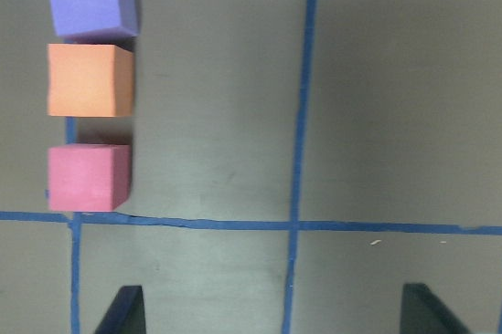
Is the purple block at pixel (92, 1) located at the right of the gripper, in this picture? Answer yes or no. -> No.
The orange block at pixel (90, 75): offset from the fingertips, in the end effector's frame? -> Left 15.1 centimetres, up 9.1 centimetres, forward 24.1 centimetres.
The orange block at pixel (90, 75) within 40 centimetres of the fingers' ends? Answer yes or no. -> Yes.
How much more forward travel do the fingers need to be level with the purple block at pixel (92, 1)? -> 23.0 centimetres.
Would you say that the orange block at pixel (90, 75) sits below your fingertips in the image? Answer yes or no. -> No.
